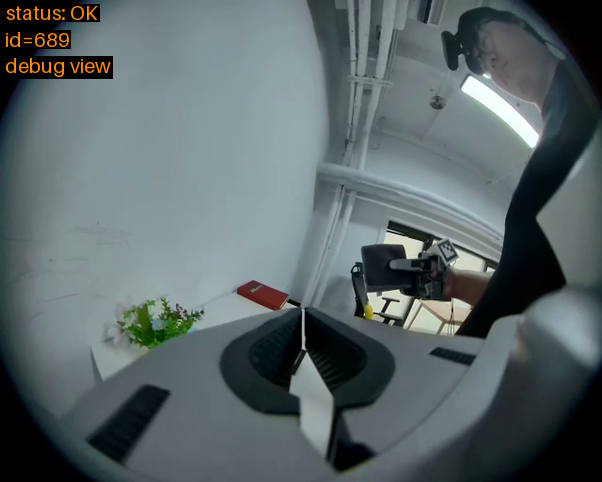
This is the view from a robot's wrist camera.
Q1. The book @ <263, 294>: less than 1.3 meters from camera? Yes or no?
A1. yes

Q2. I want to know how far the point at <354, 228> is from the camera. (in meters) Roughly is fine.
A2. 2.0

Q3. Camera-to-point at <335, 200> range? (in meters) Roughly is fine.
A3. 1.9

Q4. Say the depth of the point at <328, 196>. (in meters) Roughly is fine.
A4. 2.1

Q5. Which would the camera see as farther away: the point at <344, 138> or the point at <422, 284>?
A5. point at <344, 138>

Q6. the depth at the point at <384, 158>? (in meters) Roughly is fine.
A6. 1.8

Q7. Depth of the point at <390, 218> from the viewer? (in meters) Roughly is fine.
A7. 1.9

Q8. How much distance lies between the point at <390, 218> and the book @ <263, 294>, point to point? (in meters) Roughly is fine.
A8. 2.1

